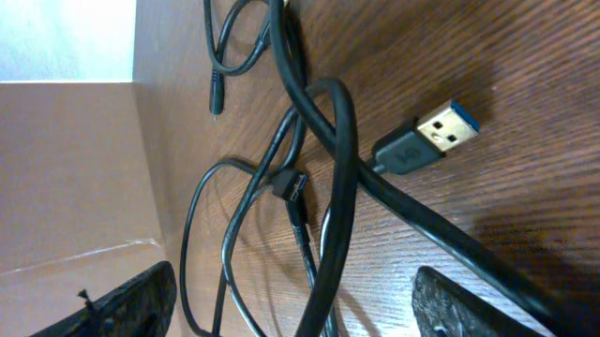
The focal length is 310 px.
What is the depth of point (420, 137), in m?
0.094
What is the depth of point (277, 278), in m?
0.219
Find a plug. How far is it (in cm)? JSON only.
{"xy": [415, 145], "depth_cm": 9.6}
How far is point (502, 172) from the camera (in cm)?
8.6
